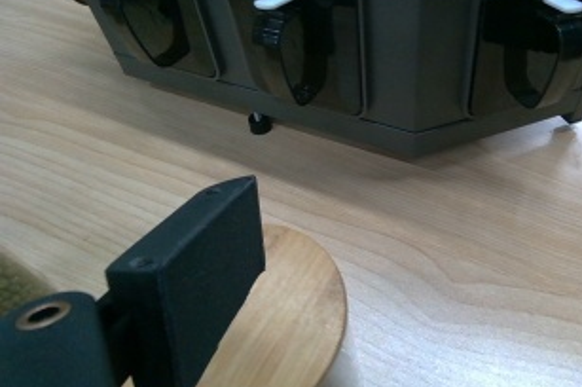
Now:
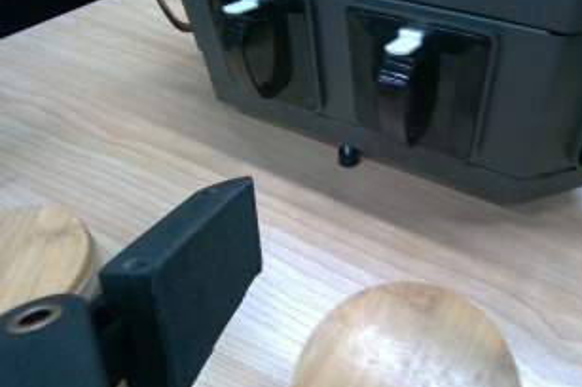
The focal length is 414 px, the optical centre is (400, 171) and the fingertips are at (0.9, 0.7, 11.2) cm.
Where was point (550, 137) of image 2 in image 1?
[436, 88]
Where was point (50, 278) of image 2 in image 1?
out of view
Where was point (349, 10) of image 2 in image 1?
out of view
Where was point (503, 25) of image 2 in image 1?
out of view
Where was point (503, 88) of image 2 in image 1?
[379, 39]
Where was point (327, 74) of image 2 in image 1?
[219, 39]
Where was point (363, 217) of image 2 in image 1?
[271, 181]
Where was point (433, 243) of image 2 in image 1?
[338, 202]
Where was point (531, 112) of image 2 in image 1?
[409, 62]
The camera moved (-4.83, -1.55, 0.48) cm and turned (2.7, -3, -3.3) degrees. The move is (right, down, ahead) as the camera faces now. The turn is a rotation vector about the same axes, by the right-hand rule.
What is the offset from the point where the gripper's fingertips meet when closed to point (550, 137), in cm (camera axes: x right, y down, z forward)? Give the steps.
Match in image 1: (436, 88)
Lens distortion: small
With the camera's turn undone = (436, 88) rotated by (-2.7, 3, 3.3) degrees = (462, 110)
Parallax in x = 462 - 550 = -88 px
Pixels from centre = 462 - 400 = 62 px
Depth = (focal length × move right - pixels from centre × move ahead) / parallax = (414 × (-4.83) - 62 × 0.48) / (-88) = (-1999.62 - 29.76) / (-88) = -2029.38 / (-88) = 23.1 cm
Right of the camera = (x - centre x) × depth / focal length = (550 - 400) × 23.1 / 414 = 8.4 cm
Down from the camera = (y - centre y) × depth / focal length = (137 - 171) × 23.1 / 414 = -1.9 cm
From the fingertips = (right, down, depth) - fingertips = (8.4, -1.9, 23.1) - (0.9, 0.7, 11.2) = (7.5, -2.6, 11.9) cm
Would closing now pinch that exact spot? no
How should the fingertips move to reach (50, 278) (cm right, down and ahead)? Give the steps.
Match in image 1: out of view, so can't triangulate
Estimated depth ≈ 14.8 cm
Right of the camera ≈ -12.7 cm
Down from the camera ≈ 3.9 cm
From the fingertips = (right, down, depth) - fingertips = (-12.7, 3.9, 14.8) - (0.9, 0.7, 11.2) = (-13.6, 3.2, 3.6) cm
Would closing now pinch that exact spot? no
